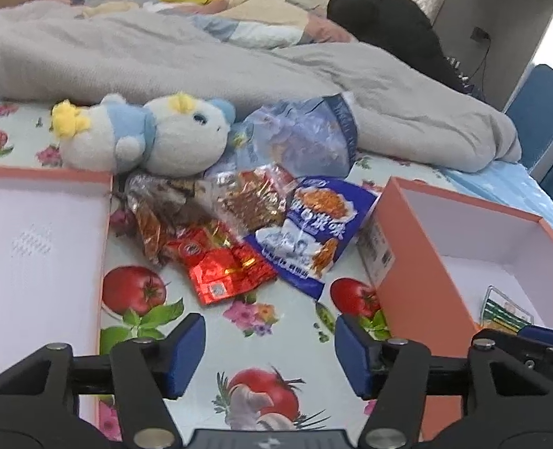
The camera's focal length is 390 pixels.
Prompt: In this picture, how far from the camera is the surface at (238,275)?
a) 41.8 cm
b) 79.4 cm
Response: a

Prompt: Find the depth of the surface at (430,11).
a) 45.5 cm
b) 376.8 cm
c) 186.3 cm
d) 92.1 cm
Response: c

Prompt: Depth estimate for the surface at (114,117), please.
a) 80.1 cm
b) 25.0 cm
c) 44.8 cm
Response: c

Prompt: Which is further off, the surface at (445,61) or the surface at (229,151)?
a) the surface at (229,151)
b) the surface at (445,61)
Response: b

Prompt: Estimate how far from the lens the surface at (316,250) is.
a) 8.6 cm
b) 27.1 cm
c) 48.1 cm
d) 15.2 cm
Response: c

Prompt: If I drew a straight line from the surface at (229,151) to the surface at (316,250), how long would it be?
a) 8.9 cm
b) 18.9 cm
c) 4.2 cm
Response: b

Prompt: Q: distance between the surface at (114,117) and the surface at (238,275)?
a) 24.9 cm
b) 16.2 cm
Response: a

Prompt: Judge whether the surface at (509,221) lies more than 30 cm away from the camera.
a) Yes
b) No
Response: a

